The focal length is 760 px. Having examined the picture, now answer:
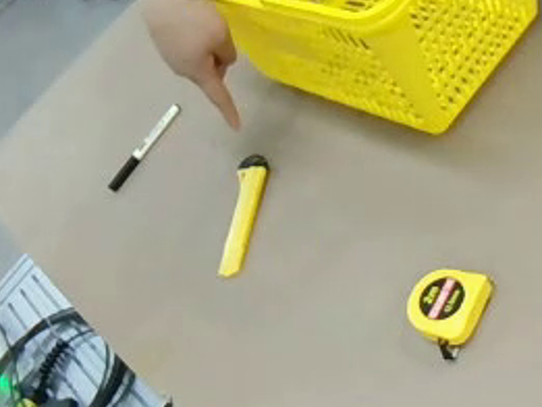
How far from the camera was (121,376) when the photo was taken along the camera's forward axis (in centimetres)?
77.2

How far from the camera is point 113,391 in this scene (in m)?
0.754

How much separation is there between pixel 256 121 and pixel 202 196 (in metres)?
0.116

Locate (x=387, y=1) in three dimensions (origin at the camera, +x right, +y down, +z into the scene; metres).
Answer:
(0.089, -0.159, 0.574)

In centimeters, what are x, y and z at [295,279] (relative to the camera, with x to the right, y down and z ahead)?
(2.4, 7.6, 75.2)

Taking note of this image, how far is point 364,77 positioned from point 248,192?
0.620ft

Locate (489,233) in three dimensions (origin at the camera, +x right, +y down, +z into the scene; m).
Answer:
(0.190, 0.027, 0.643)

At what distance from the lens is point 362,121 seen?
0.816 m

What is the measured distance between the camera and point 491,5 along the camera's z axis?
0.656m

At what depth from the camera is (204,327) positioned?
789mm

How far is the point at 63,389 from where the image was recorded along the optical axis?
2.748 feet

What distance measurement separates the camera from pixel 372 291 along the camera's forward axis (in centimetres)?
68.4

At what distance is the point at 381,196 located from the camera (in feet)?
2.451

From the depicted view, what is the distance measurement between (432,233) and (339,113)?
0.227 meters

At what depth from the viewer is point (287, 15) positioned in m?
0.665

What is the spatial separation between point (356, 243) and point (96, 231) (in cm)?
42.1

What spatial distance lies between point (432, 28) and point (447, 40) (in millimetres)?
31

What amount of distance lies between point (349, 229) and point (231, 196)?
0.180 meters
